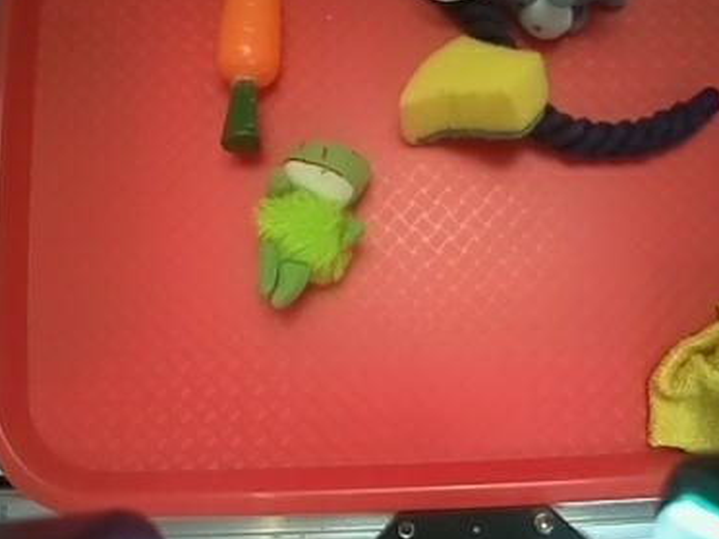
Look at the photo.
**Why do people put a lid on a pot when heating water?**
A lid traps heat, so the water boils faster.

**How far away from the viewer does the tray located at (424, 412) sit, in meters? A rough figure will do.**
0.30

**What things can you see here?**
A toy carrot, a green frog toy, a yellow sponge, a dark rope toy and a yellow cloth.

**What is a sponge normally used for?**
A sponge is normally used for washing dishes and wiping surfaces.

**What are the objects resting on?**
A red textured plastic tray.

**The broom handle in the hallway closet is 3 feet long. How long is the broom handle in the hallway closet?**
The broom handle is 3 feet long.

